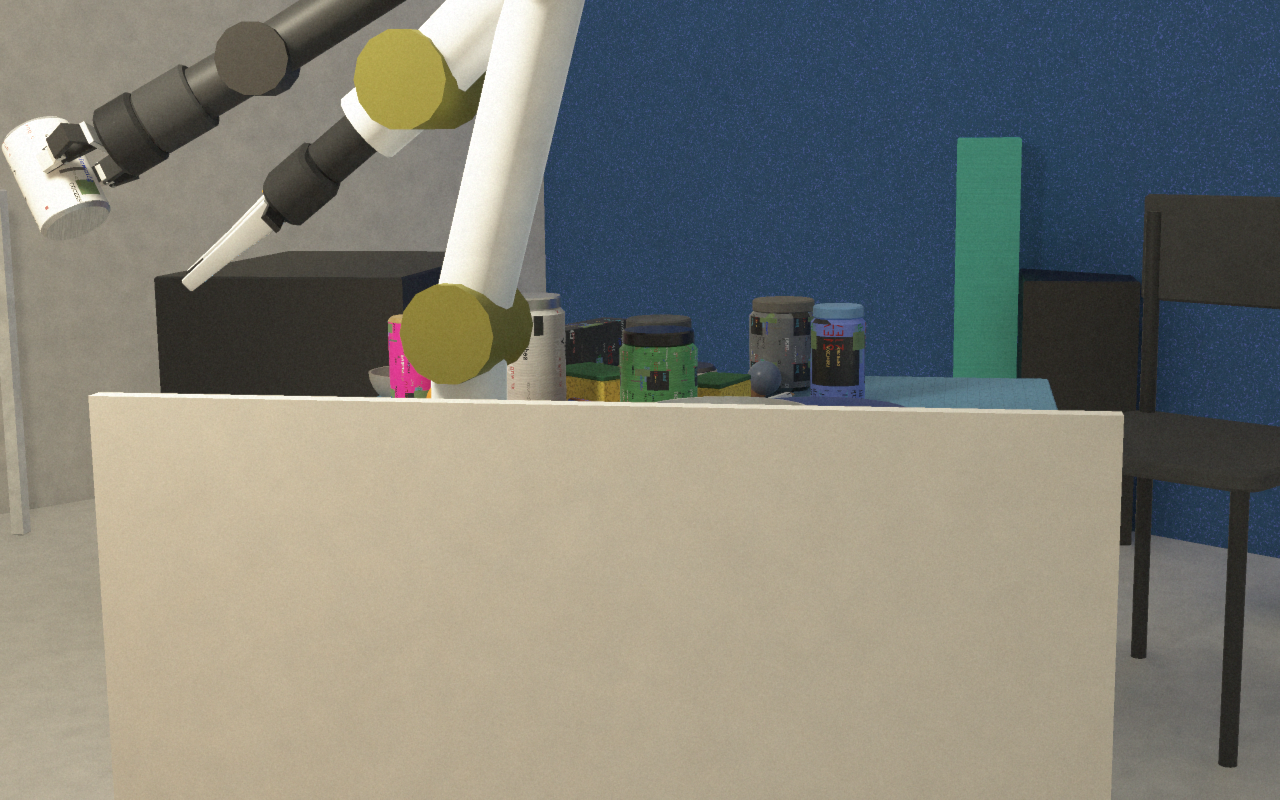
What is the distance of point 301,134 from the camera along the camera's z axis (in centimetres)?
491.7

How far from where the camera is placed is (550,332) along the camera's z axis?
6.414ft

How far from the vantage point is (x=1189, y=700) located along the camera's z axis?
290.2 cm

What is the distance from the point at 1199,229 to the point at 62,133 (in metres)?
2.000

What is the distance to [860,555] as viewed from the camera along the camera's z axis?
1367mm

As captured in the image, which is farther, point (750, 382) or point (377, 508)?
point (750, 382)

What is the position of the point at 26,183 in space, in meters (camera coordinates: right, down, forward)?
(-0.627, -0.221, 1.734)

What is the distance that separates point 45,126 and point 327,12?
12.44 inches

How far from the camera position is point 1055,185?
4.142 meters

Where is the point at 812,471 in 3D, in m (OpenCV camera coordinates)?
(0.139, 0.057, 1.363)

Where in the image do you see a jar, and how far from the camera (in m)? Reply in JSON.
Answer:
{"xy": [838, 350], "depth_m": 2.034}

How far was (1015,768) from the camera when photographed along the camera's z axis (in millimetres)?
1371

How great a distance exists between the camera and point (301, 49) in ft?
5.645

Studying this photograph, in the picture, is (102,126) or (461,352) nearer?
(461,352)

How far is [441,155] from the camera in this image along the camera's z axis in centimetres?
526.3

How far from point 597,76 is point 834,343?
342.3 cm

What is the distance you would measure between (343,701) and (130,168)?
0.624 m

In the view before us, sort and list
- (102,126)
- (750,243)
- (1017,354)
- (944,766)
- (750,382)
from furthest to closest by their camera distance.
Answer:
1. (750,243)
2. (1017,354)
3. (750,382)
4. (102,126)
5. (944,766)
